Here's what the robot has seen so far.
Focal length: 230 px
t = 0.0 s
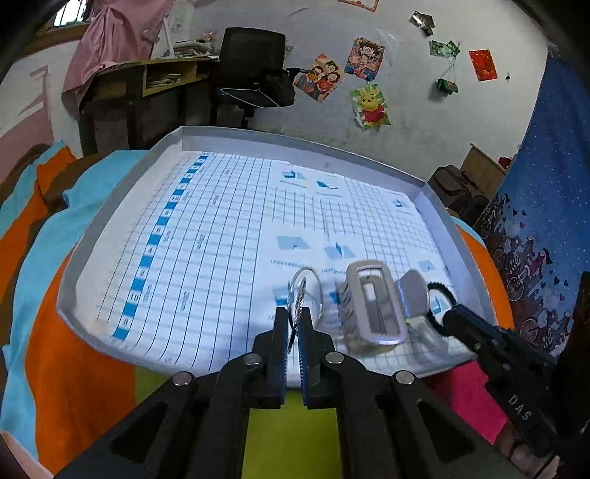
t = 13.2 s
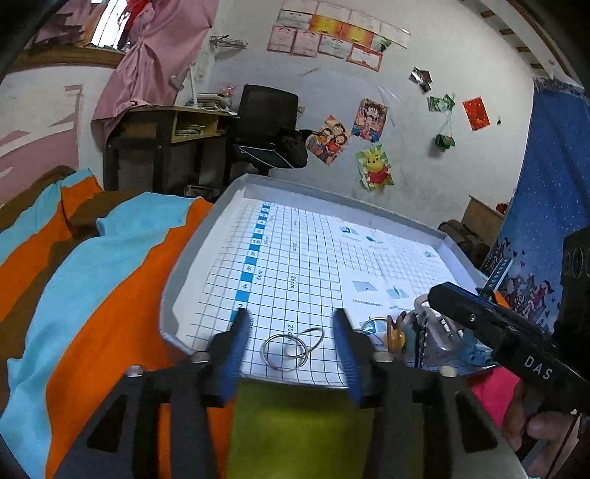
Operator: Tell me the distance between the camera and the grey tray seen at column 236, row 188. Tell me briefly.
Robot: 10.3 inches or so.
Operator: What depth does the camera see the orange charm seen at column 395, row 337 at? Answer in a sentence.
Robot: That's 6.0 inches.
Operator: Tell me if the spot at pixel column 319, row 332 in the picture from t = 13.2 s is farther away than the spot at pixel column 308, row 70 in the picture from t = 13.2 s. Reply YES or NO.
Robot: NO
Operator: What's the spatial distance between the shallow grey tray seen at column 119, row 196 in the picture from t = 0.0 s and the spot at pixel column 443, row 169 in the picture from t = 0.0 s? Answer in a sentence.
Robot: I'd say 57.0 inches.
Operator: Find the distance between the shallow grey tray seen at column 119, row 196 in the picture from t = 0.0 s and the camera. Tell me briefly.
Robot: Looks like 5.6 inches.
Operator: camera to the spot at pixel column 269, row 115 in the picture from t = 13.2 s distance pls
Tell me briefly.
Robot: 55.6 inches.
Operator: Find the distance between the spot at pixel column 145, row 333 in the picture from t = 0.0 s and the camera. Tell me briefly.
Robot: Close to 4.5 inches.
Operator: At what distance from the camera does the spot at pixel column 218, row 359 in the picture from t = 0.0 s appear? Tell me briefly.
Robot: Close to 4.7 inches.
